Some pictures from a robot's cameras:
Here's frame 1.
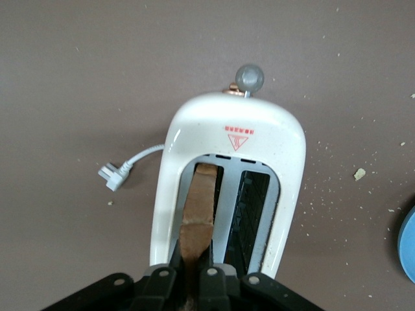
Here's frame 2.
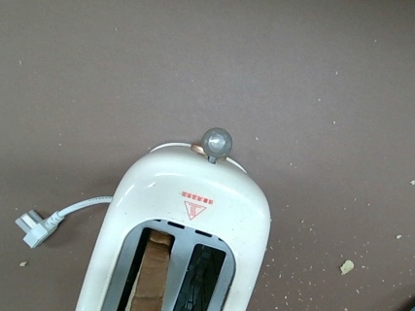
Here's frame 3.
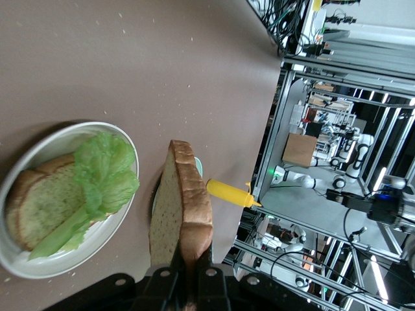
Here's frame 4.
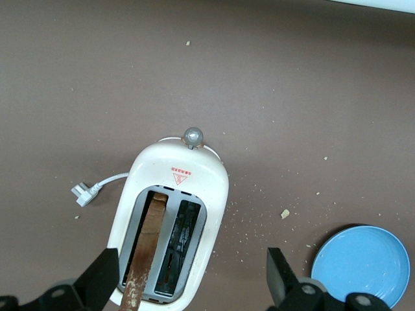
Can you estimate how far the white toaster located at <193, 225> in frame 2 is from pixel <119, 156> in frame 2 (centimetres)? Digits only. 18.6
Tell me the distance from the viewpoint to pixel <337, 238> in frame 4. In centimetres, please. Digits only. 48.4
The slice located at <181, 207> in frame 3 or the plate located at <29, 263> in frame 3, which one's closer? slice
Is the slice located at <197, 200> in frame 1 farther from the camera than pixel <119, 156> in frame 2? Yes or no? No
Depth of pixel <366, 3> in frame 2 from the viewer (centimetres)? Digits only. 43.4
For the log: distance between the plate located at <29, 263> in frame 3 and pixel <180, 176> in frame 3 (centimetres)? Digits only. 23.1
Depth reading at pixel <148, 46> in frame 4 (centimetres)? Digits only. 43.2
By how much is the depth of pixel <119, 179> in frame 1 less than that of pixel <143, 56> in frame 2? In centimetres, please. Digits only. 6.9
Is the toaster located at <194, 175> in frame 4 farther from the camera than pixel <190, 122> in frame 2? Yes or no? No
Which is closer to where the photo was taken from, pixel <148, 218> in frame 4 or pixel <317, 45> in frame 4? pixel <148, 218> in frame 4
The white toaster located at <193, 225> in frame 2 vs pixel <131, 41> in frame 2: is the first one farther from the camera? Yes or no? No
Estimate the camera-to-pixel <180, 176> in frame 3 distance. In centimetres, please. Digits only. 17.6
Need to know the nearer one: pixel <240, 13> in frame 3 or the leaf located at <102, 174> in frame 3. leaf located at <102, 174> in frame 3
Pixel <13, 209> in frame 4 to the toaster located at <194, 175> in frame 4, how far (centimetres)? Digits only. 37.5
